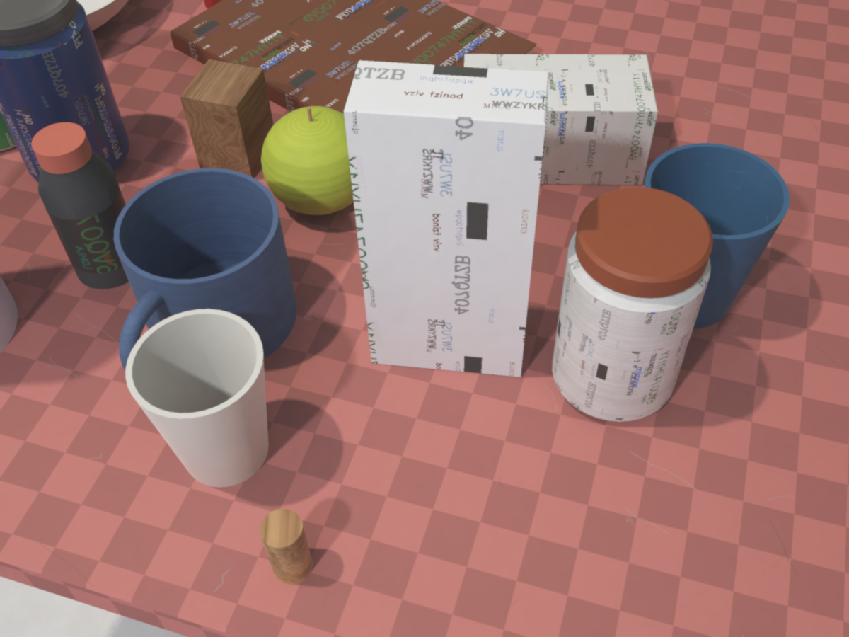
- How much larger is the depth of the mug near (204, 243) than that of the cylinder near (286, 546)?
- My estimate is 6in.
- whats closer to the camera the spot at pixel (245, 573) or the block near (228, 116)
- The spot at pixel (245, 573), I think.
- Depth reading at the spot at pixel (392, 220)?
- Depth: 18in.
